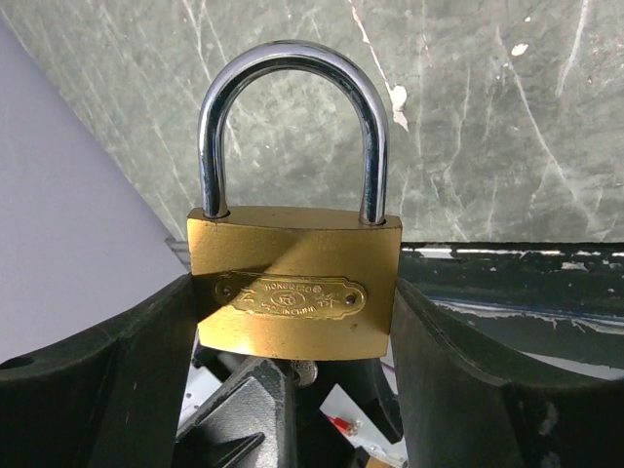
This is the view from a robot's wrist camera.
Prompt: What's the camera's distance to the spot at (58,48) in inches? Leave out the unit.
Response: 20.0

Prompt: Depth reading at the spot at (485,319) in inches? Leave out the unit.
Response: 14.7

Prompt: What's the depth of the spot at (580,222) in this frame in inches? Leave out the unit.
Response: 10.4

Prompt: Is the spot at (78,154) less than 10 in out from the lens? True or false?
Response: False.

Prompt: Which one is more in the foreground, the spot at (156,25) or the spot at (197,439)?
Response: spot at (197,439)

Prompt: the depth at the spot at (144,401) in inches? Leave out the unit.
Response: 3.7

